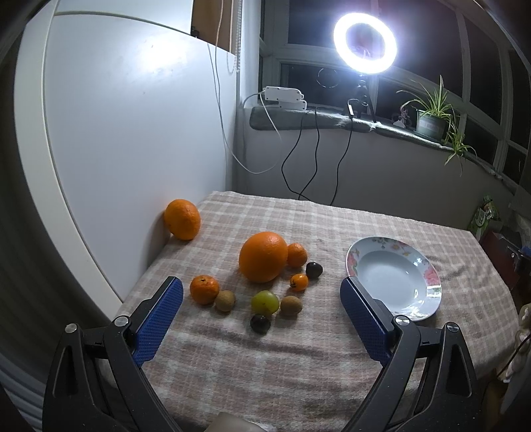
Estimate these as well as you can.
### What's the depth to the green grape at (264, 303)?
About 22.8 cm from the camera.

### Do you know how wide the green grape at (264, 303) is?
I'd estimate 3.4 cm.

